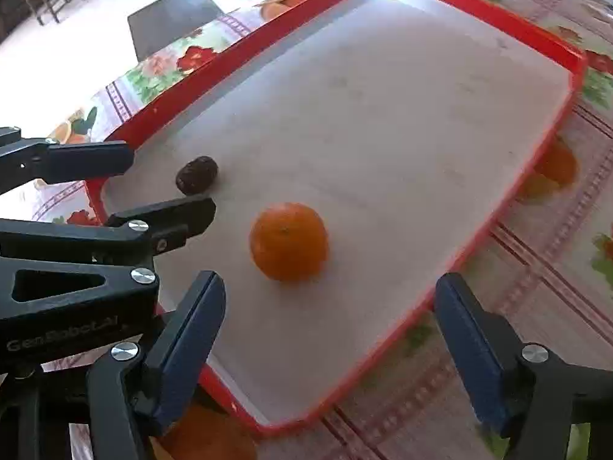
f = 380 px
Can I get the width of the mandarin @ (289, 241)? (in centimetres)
4
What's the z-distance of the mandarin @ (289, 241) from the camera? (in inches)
6
